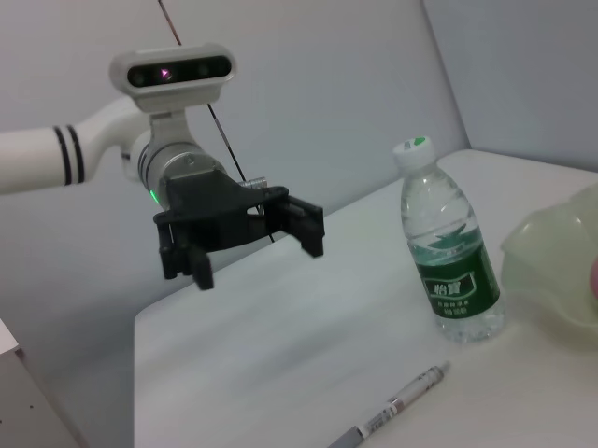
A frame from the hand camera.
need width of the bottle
Measured across, the bottle comes to 5.7cm.
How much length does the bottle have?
Judging from the image, the bottle is about 17.7cm long.
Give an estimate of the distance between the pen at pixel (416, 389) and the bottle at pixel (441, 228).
The 3D distance between the pen at pixel (416, 389) and the bottle at pixel (441, 228) comes to 12.9cm.
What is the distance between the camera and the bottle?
From the lens, the bottle is about 44.7cm away.
